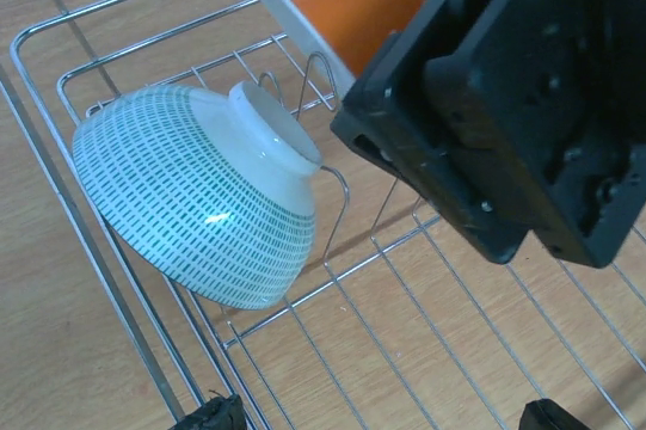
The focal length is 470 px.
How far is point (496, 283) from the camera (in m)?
0.300
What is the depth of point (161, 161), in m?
0.163
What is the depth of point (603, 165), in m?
0.100
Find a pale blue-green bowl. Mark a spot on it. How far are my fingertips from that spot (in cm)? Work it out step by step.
Where the fingertips would meet: pixel (381, 424), depth: about 9.5 cm
Pale blue-green bowl: pixel (197, 191), depth: about 16.5 cm
Ahead = object depth - fingertip depth = 16.5 - 9.5 = 7.0 cm
Right of the fingertips: about -6.5 cm
Down from the fingertips: about -5.8 cm
Straight-line distance = sqrt(ahead^2 + right^2 + down^2) = sqrt(7.0^2 + (-6.5)^2 + (-5.8)^2) = 11.2 cm
